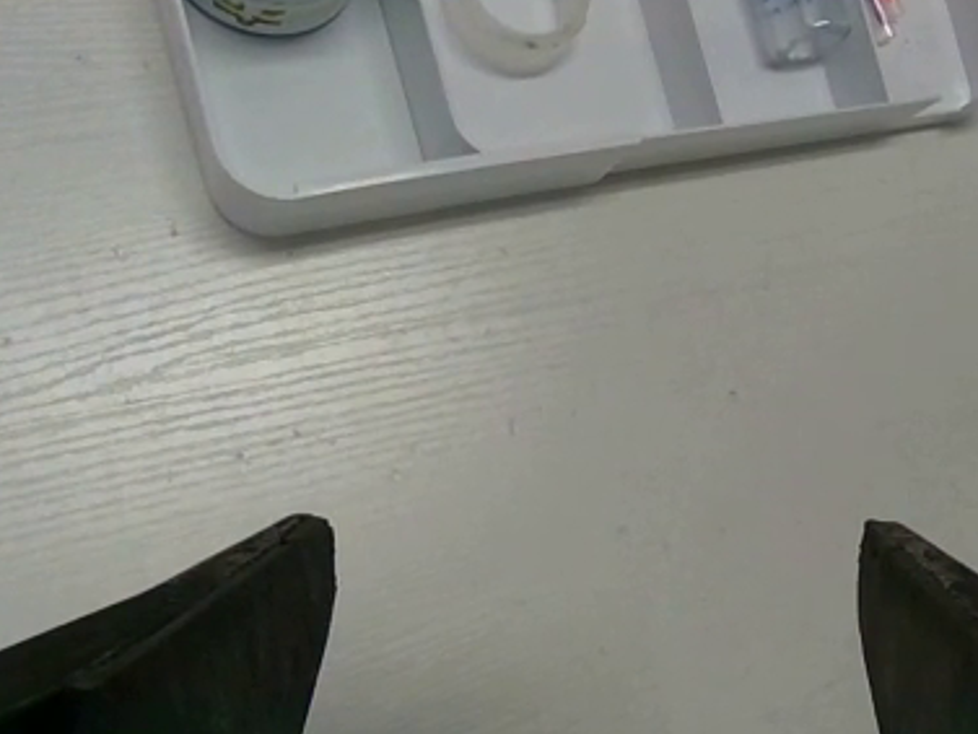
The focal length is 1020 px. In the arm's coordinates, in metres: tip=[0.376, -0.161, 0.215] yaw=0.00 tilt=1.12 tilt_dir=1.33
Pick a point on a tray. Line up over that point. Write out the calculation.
Tray: at (592, 156)
Going straight down, the gripper lands at: (348, 579)
Error right in the picture ≈ 0.066 m
Error up in the picture ≈ 0.140 m
Picture right, in the arm's axes = (cos(yaw), sin(yaw)) = (cos(0.00), sin(0.00)) = (1.000, 0.000)
Picture up, in the arm's axes = (-sin(yaw), cos(yaw)) = (0.000, 1.000)
Move = error right × picture right + error up × picture up = 0.066 × (1.000, 0.000) + 0.140 × (0.000, 1.000) = (0.066, 0.140) m
Target = tip + move = (0.376, -0.161) + (0.066, 0.140) = (0.442, -0.021) m
Length of the move = √(0.066² + 0.140²) = 0.155 m
Already lined up (within 0.02 m)? 0.155 ≥ 0.02, so no
